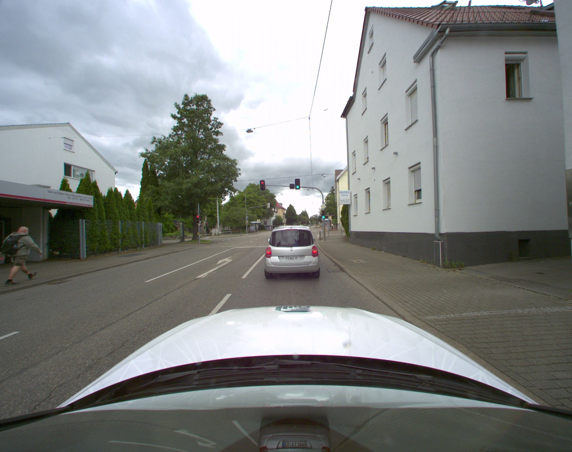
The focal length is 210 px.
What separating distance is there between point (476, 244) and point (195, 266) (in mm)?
9955

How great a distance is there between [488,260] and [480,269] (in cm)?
84

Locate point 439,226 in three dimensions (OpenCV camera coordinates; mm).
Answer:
(4662, 62, 6670)

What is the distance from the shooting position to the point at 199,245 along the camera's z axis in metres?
20.4

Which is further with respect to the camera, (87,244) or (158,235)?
(158,235)

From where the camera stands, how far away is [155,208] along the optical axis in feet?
68.9

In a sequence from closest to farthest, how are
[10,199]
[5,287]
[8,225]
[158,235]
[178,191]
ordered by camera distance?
[5,287] → [10,199] → [8,225] → [158,235] → [178,191]

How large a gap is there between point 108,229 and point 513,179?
1952 cm

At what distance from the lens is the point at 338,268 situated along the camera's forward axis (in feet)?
25.3

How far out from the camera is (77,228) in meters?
11.9

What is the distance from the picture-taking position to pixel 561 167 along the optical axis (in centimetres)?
362

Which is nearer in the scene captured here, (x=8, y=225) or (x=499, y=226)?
(x=499, y=226)

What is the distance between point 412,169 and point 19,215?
19550 millimetres

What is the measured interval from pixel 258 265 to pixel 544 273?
8102 mm

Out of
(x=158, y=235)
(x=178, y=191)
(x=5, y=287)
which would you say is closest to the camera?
(x=5, y=287)

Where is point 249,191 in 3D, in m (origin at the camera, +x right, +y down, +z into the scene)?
(-12.48, -10.41, 66.79)

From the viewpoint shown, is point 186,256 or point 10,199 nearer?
point 10,199

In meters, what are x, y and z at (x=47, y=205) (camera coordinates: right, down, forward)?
(-12.03, -0.94, 10.63)

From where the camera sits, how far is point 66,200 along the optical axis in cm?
1019

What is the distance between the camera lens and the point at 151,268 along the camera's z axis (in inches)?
362

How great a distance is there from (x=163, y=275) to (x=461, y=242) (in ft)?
31.7

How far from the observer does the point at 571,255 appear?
11.6 feet

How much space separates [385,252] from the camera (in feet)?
34.0
